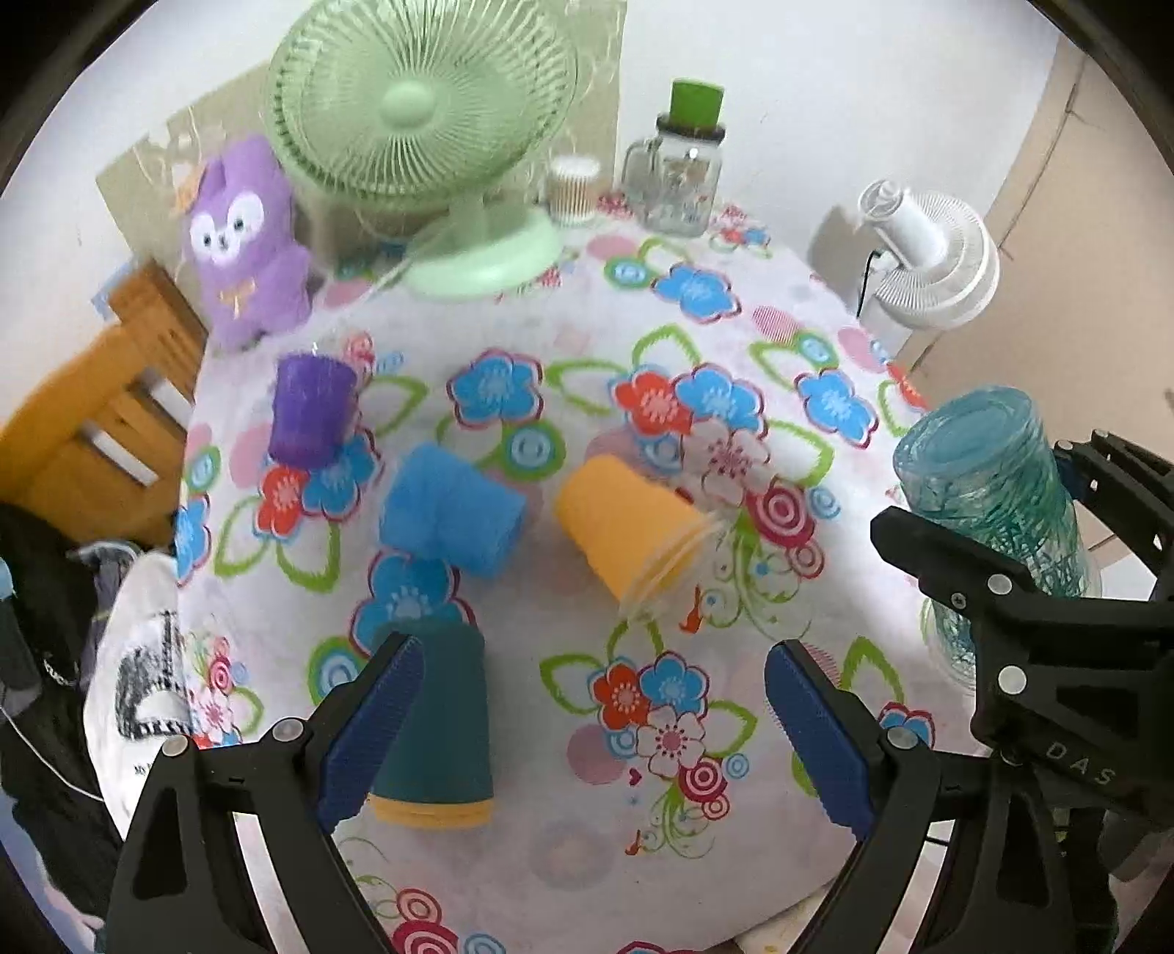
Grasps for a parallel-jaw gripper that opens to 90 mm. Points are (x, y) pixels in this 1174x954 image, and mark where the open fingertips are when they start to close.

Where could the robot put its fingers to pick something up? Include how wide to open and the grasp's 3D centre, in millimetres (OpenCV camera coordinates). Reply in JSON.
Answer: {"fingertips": [[571, 566], [674, 484]], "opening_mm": 78, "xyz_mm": [19, 7, 251]}

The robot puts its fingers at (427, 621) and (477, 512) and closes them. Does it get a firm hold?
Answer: No

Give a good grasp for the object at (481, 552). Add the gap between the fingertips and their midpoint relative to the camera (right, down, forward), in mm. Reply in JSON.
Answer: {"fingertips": [[401, 571], [474, 456]], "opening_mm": 82, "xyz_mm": [-89, 0, 252]}

